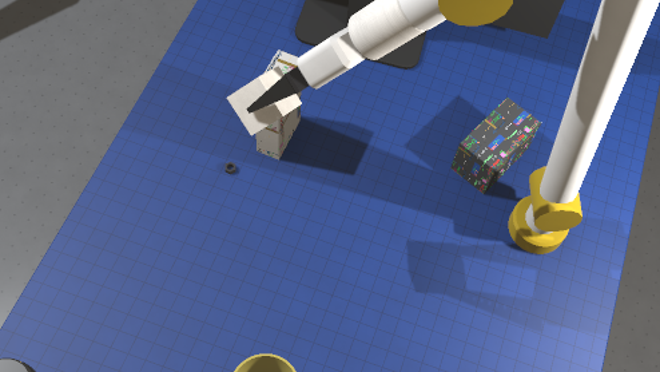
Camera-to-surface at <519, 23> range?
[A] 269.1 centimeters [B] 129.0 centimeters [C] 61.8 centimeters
B
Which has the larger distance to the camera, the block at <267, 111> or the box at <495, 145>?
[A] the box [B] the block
A
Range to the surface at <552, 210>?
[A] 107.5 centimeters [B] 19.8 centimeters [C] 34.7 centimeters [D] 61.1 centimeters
A
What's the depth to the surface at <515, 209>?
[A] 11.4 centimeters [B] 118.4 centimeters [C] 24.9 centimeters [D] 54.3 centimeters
B
